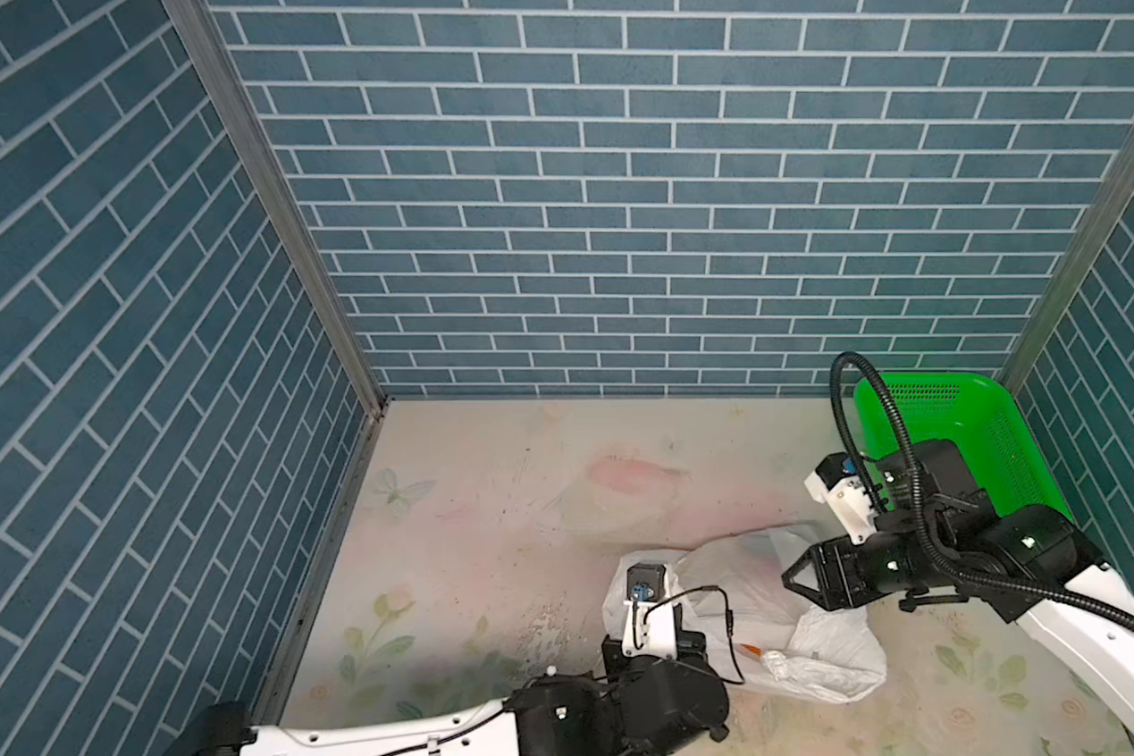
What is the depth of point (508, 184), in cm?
95.7
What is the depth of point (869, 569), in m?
0.62
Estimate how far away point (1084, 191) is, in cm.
96.6
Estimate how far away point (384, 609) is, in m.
0.97
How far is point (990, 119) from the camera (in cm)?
89.1
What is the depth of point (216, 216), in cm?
84.7
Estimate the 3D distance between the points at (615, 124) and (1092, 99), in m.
0.63
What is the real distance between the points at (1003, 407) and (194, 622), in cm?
122.4
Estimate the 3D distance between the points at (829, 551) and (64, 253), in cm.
77.1
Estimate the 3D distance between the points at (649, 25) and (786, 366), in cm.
60.8
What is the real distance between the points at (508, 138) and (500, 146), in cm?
1.9
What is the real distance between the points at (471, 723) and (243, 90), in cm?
86.6
